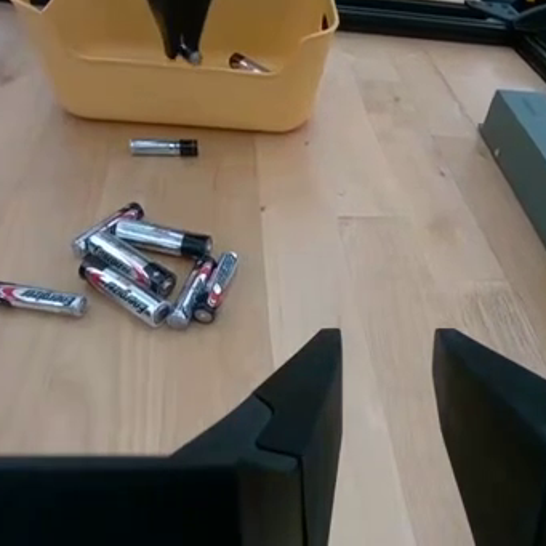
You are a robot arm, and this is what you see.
(1) I'm trying to figure out the layout here. Is the slim dark battery located at 106,247 on the left or the right of the yellow tray located at 274,20 in the photo?
Solution: left
(2) To bring the yellow tray located at 274,20 to the silver battery located at 149,306, is the motion to the right or to the left in the image?
Solution: left
(3) Imagine the robot picked up the yellow tray located at 274,20 and placed it at the silver battery located at 149,306. Would it have moved the object closer to the camera or farther from the camera?
Solution: closer
(4) To get to the slim dark battery located at 106,247, which way along the depth axis does the yellow tray located at 274,20 move, closer to the camera or farther from it?
Solution: closer
(5) Toward the yellow tray located at 274,20 in the image: is the slim dark battery located at 106,247 moved up or down?
Solution: up
